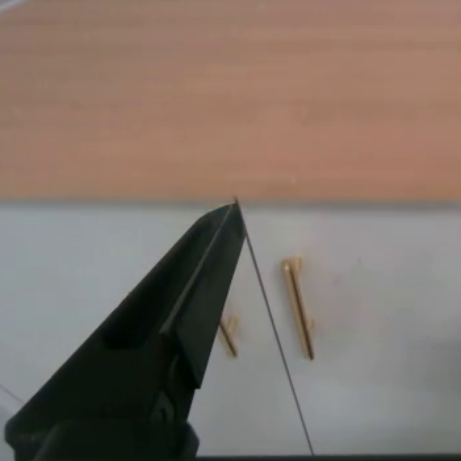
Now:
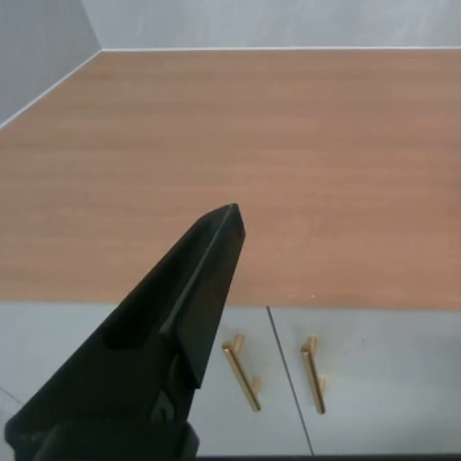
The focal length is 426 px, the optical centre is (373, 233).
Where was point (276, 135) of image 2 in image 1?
[260, 40]
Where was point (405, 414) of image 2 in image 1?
[410, 369]
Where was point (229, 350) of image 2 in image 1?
hidden
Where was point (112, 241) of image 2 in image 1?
[47, 129]
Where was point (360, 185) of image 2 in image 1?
[357, 79]
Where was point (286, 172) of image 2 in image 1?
[269, 69]
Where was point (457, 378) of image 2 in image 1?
out of view
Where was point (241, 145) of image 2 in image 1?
[217, 47]
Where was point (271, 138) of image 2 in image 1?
[253, 42]
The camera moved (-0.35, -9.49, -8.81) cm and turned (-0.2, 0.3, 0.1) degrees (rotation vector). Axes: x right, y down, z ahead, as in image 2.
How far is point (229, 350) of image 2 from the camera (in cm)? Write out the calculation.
In image 1: hidden, so can't triangulate
Estimated depth ≈ 43.6 cm
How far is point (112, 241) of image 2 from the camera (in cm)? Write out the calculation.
In image 1: (47, 129)
Lens distortion: too large to triangulate
Estimated depth ≈ 43.4 cm
